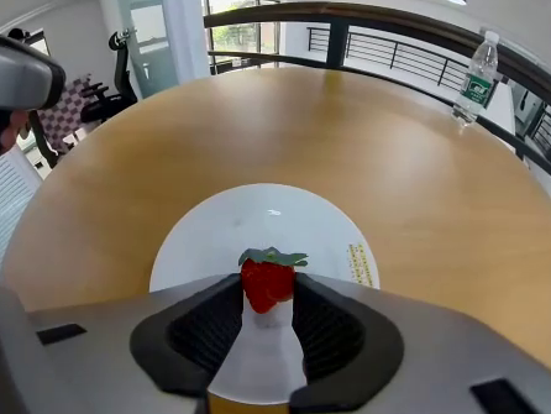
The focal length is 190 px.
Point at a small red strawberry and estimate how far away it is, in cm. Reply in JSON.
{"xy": [269, 281], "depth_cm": 8.2}
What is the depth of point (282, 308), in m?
0.097
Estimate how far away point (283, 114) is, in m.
0.291
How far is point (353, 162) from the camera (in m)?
0.202
